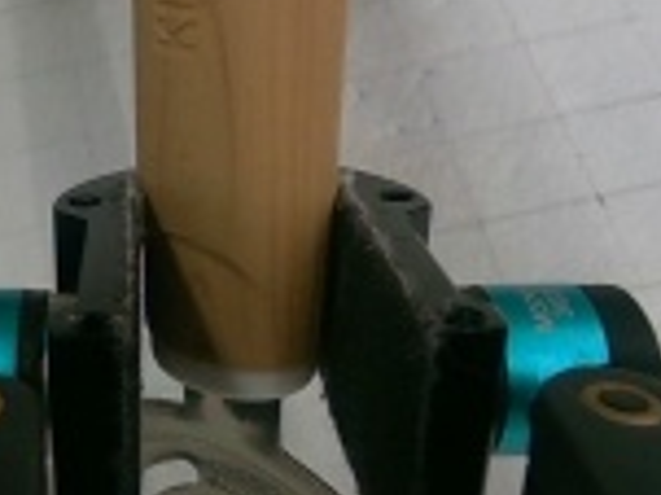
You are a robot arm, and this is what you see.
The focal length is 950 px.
Q: Depth to the spot at pixel (111,422), please. (Unit: metres)
A: 0.073 m
Q: The spot at pixel (623,378): less than 0.04 m from camera?
A: nope
Q: Distance from the spot at pixel (229,273) to the spot at pixel (544,32)? (Unit: metres)
A: 0.143 m
